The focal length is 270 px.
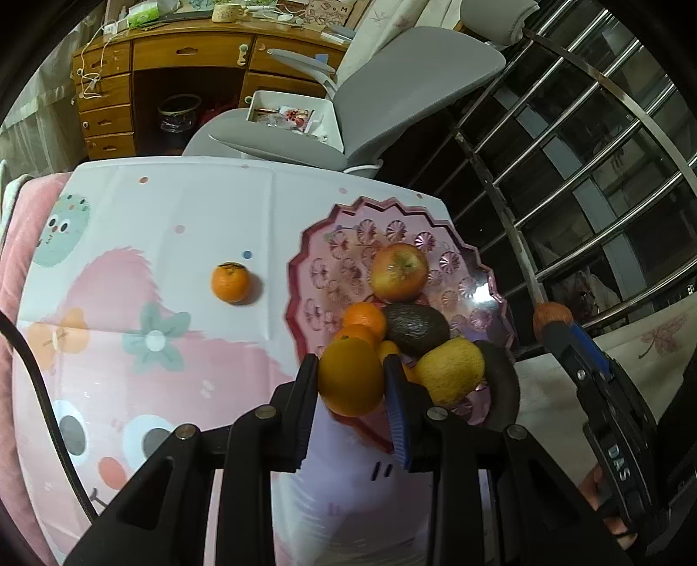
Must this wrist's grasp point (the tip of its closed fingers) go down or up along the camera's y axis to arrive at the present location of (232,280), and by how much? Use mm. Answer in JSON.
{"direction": "up", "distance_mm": 49}

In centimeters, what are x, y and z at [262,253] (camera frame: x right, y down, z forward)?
(-9.5, -4.7, 28.9)

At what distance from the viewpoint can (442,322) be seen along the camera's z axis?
270 millimetres

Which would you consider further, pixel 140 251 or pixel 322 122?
pixel 322 122

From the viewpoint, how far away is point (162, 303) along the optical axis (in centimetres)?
22.3

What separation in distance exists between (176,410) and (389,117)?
552 millimetres

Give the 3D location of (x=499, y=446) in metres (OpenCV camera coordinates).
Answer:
(0.049, 0.049, 0.066)

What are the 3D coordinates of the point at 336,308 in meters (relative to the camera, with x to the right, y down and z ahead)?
(-0.010, 0.014, 0.277)

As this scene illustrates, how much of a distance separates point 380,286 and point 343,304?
0.044m

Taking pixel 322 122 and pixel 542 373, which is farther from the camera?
pixel 322 122

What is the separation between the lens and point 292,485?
0.202 meters

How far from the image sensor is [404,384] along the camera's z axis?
98mm

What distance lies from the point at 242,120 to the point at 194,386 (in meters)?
0.377

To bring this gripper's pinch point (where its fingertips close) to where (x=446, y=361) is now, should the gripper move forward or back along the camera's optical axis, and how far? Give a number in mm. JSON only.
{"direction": "forward", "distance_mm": 97}

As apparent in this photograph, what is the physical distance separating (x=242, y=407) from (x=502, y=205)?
56.8cm

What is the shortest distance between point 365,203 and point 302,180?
0.130m

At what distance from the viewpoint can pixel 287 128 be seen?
0.644 metres

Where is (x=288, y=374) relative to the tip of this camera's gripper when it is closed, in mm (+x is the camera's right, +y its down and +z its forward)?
(-57, 42, 117)

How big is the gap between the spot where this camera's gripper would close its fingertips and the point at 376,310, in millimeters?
132

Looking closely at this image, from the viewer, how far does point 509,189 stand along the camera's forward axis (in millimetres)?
469

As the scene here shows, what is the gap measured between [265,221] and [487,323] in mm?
308

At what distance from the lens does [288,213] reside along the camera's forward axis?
0.324 meters

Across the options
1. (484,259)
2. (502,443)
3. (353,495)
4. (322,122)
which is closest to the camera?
(502,443)

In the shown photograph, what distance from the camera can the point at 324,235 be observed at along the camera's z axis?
0.254m

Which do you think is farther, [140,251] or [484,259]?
[484,259]

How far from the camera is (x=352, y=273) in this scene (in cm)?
29.9

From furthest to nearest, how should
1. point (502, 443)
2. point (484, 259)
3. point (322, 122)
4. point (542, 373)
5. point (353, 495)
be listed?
point (322, 122) > point (484, 259) > point (542, 373) > point (353, 495) > point (502, 443)
